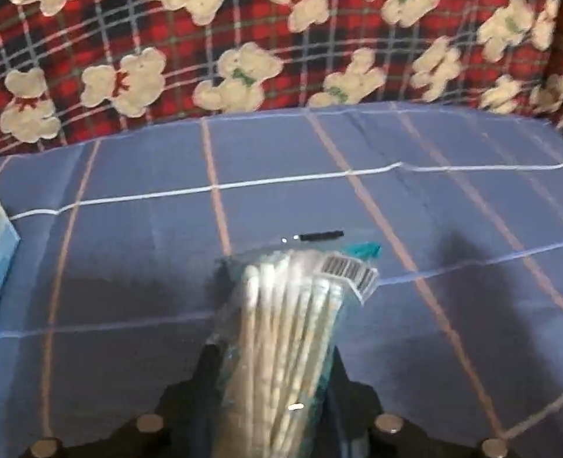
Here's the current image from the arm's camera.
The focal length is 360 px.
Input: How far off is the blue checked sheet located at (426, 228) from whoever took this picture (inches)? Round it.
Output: 8 in
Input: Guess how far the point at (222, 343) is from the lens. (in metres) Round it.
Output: 0.11 m
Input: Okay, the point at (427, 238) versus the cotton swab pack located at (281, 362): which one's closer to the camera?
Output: The cotton swab pack located at (281, 362)
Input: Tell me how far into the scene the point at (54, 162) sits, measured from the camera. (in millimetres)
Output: 245 mm
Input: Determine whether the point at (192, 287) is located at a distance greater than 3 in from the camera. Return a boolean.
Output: True
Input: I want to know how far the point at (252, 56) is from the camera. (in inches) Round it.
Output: 11 in
